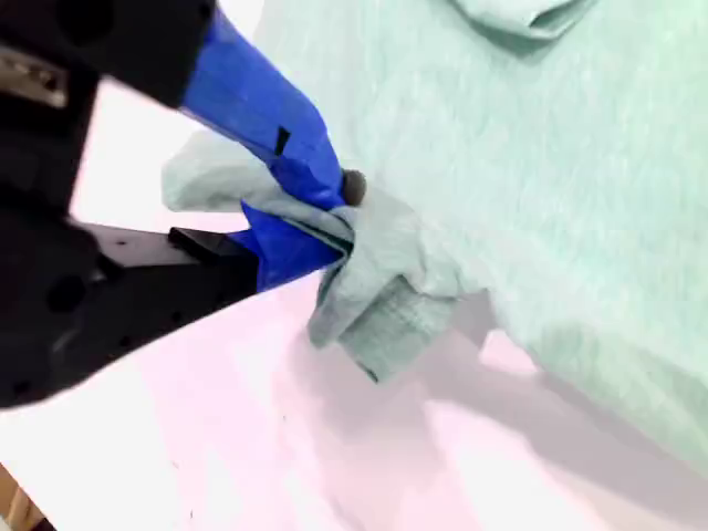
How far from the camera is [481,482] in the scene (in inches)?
5.08

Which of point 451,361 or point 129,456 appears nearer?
point 451,361

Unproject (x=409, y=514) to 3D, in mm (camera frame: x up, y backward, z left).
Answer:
(-80, -142, -17)

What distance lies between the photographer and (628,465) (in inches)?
4.24

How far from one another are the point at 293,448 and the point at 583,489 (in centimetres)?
9.8

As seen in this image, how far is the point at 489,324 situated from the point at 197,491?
0.486 ft

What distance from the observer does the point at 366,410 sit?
149 millimetres

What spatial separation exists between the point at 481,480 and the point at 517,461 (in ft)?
0.043

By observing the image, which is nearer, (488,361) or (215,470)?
(488,361)

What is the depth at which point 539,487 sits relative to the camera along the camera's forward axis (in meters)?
0.120

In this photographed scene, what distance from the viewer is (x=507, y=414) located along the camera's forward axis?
12.4 centimetres

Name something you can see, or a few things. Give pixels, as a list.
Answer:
- cloth (377,277)

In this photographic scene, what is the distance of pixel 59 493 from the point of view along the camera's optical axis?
0.249 metres

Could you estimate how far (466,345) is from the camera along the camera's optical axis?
0.424 ft

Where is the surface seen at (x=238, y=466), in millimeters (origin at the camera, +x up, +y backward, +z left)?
(-79, -176, 48)

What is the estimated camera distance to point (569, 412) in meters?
0.115

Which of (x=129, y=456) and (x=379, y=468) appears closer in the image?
(x=379, y=468)

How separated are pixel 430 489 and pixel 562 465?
0.138 ft
